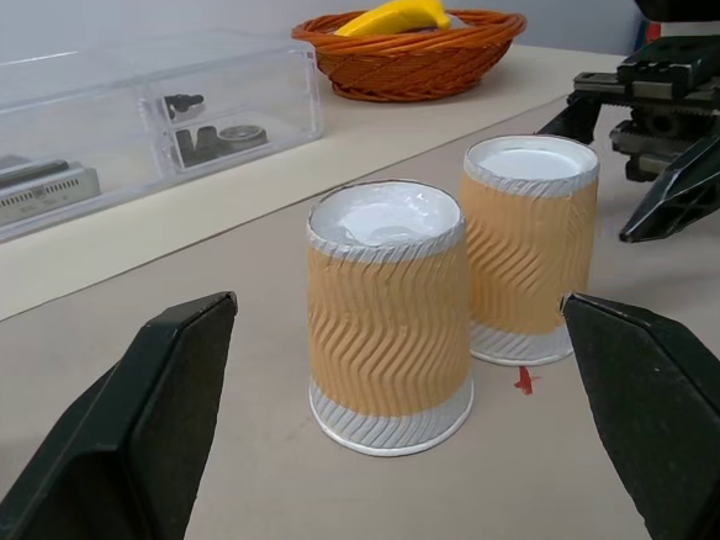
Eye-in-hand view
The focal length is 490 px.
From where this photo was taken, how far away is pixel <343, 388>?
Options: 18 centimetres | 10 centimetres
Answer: 18 centimetres
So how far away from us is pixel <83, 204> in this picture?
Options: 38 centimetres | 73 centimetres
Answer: 38 centimetres
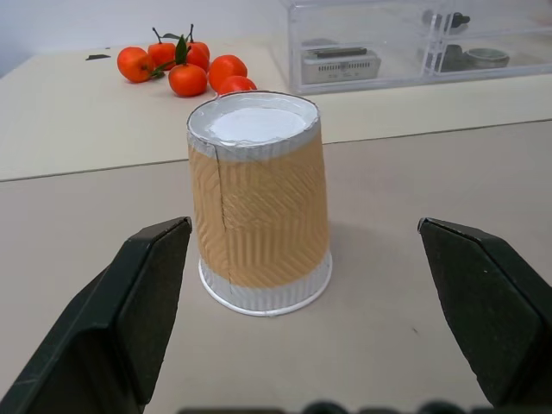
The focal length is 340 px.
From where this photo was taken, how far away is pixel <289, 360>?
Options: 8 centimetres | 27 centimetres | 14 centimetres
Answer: 14 centimetres
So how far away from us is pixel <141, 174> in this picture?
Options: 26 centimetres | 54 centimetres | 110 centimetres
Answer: 26 centimetres
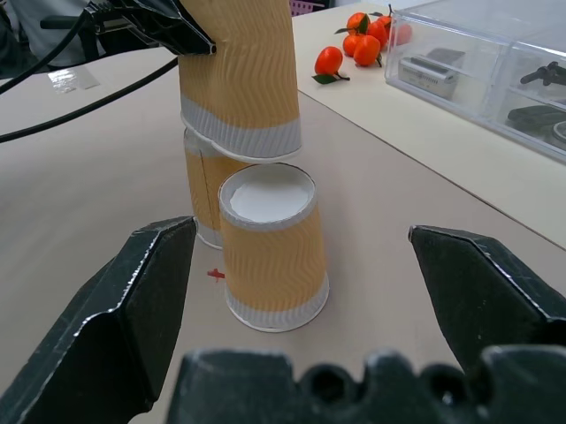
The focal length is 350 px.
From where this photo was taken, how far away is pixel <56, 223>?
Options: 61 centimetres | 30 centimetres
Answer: 30 centimetres
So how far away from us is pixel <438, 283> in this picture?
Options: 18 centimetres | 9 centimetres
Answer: 9 centimetres
